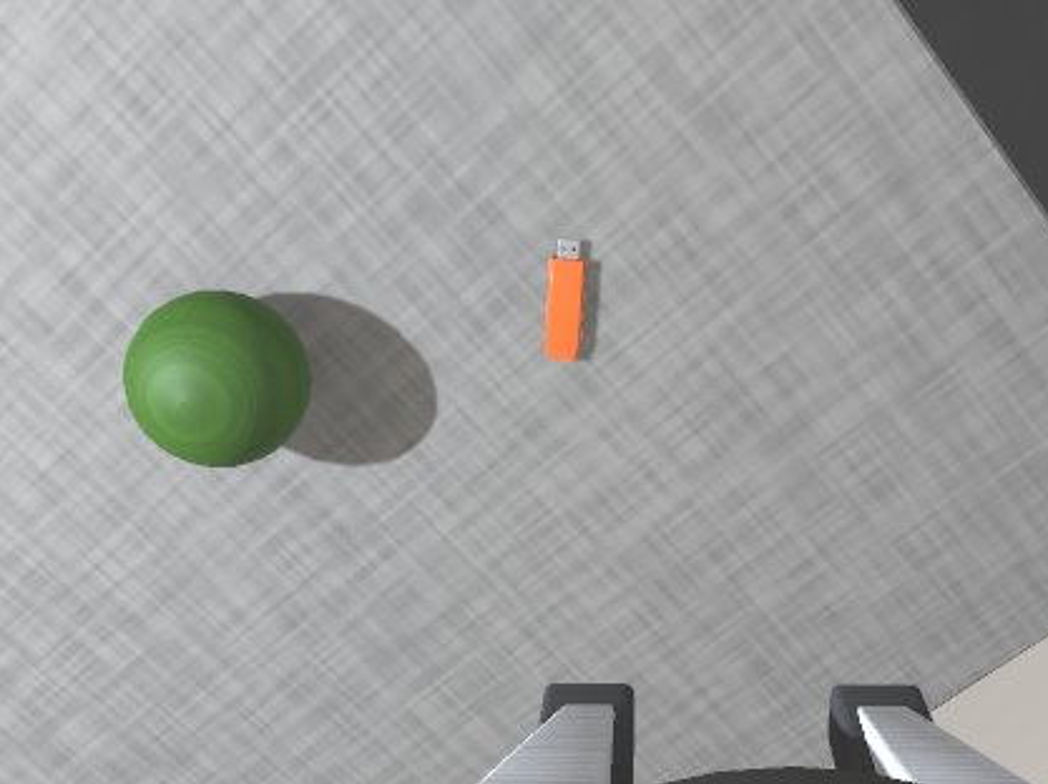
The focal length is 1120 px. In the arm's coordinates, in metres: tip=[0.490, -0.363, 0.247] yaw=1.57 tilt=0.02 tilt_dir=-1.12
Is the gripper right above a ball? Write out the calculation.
Ball: pixel (217, 378)
Where the gripper would land: (691, 265)
Error right in the picture ~ -0.158 m
Error up in the picture ~ -0.026 m
Picture right, in the arm's axes = (cos(yaw), sin(yaw)) = (cos(1.57), sin(1.57)) = (0.001, 1.000)
Picture up, in the arm's axes = (-sin(yaw), cos(yaw)) = (-1.000, 0.001)
Move = error right * picture right + error up * picture up = -0.158 * (0.001, 1.000) + (-0.026) * (-1.000, 0.001) = (0.026, -0.158) m
Target = tip + move = (0.490, -0.363) + (0.026, -0.158) = (0.516, -0.521) m
Length of the move = sqrt(0.026**2 + (-0.158)**2) = 0.160 m
Lined up (within 0.02 m)? 0.160 >= 0.02, so no
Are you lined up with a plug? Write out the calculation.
Plug: pixel (564, 300)
Where the gripper would land: (691, 265)
Error right in the picture ~ -0.047 m
Error up in the picture ~ -0.012 m
Picture right, in the arm's axes = (cos(yaw), sin(yaw)) = (cos(1.57), sin(1.57)) = (0.001, 1.000)
Picture up, in the arm's axes = (-sin(yaw), cos(yaw)) = (-1.000, 0.001)
Move = error right * picture right + error up * picture up = -0.047 * (0.001, 1.000) + (-0.012) * (-1.000, 0.001) = (0.012, -0.047) m
Target = tip + move = (0.490, -0.363) + (0.012, -0.047) = (0.502, -0.410) m
Length of the move = sqrt(0.012**2 + (-0.047)**2) = 0.049 m
Lined up (within 0.02 m)? 0.049 >= 0.02, so no
